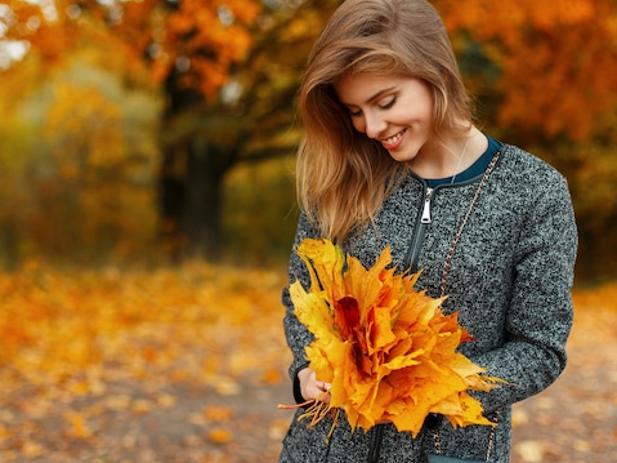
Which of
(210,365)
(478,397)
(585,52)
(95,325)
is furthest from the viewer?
(585,52)

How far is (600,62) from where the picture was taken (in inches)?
382

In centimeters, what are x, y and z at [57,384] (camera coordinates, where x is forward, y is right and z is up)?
(623, -192, -117)

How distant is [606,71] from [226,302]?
17.5 ft

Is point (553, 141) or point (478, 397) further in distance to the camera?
point (553, 141)

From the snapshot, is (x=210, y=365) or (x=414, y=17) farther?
(x=210, y=365)

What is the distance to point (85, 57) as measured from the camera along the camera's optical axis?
16.2 meters

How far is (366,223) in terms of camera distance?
6.92 ft

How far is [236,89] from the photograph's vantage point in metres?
13.4

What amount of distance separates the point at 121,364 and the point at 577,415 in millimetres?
3712

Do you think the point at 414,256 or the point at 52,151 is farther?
the point at 52,151

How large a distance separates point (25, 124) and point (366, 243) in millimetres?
18197

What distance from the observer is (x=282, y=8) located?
1141 cm

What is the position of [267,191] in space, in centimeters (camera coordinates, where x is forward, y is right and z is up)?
(1873, -96, 93)

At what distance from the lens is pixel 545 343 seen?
6.24 ft

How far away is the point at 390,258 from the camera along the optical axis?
6.32ft

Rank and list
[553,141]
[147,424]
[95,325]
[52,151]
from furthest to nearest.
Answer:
[52,151], [553,141], [95,325], [147,424]

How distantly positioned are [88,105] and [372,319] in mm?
13694

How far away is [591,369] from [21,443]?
4436 mm

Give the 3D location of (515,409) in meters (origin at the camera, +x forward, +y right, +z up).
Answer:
(5.69, 1.47, -1.26)

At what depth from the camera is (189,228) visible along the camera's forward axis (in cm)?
1276

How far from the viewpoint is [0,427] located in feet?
16.8

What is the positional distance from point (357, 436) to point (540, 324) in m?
0.55
